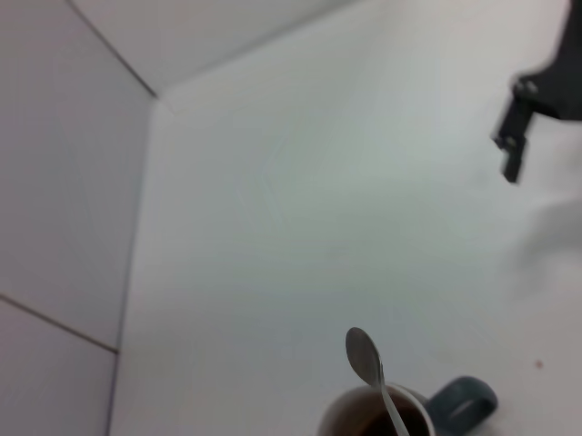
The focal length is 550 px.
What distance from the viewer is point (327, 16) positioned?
696 millimetres

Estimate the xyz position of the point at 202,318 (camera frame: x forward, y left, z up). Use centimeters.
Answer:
(54.8, 8.2, -9.7)

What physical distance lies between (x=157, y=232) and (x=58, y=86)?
0.20 metres

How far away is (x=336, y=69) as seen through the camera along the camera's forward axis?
641mm

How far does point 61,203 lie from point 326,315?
0.985ft

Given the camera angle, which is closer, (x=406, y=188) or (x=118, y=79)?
(x=406, y=188)

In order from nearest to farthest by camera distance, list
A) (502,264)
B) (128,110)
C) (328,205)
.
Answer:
(502,264)
(328,205)
(128,110)

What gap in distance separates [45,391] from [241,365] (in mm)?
169

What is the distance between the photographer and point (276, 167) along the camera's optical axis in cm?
60.5

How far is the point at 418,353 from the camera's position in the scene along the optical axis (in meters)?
0.43

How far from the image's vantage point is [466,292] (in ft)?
1.45

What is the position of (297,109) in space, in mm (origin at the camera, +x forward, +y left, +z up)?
(637, -15, 128)

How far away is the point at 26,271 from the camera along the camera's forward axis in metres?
0.51

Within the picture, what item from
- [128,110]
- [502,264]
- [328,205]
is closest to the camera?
[502,264]

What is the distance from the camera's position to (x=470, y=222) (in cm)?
47.0

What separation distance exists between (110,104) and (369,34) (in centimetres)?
34.0

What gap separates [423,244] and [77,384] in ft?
1.12

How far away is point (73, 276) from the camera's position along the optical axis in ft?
1.83

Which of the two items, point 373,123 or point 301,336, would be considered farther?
point 373,123

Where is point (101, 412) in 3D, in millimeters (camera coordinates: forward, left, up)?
(536, 176, -185)

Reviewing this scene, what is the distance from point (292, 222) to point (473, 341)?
211 mm

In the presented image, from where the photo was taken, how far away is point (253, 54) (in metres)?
0.73

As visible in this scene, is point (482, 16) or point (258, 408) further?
point (482, 16)
